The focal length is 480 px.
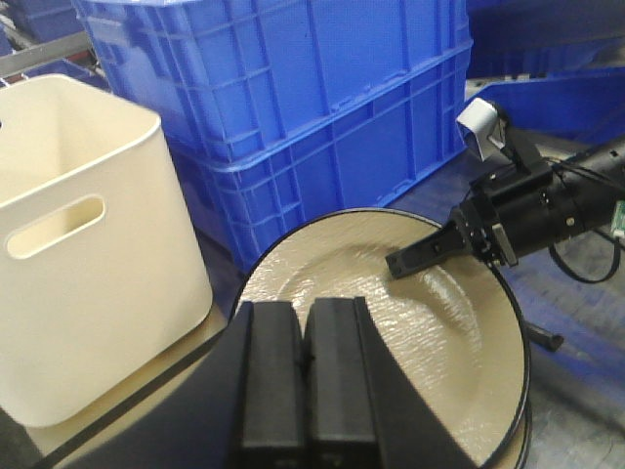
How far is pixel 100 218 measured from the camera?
15.61 inches

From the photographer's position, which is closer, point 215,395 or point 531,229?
point 215,395

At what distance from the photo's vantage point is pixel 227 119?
46.5cm

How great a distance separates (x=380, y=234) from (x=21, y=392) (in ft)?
1.15

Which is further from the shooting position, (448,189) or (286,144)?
(448,189)

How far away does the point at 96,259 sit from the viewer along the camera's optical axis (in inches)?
16.32

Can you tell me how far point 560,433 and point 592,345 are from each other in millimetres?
97

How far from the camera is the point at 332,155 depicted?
56.7 centimetres

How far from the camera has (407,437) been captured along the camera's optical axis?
0.07 m

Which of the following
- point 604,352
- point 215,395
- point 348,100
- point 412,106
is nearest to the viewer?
point 215,395

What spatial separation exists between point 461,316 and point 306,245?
144 millimetres

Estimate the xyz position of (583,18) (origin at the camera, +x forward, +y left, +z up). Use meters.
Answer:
(0.675, -0.392, 0.273)

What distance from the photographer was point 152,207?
0.44 meters

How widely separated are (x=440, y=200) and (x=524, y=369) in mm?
338

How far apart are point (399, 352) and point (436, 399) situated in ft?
0.15

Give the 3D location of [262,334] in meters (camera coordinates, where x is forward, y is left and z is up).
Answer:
(0.101, 0.009, -0.025)

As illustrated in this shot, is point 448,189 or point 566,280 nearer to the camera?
point 566,280

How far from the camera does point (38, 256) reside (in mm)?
378

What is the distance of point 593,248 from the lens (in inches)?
20.81

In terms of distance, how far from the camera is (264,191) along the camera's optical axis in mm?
519

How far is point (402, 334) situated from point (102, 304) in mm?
268

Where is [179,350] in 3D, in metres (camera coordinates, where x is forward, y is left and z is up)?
(0.514, 0.132, -0.146)

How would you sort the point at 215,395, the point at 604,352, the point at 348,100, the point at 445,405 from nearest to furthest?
the point at 215,395
the point at 445,405
the point at 604,352
the point at 348,100
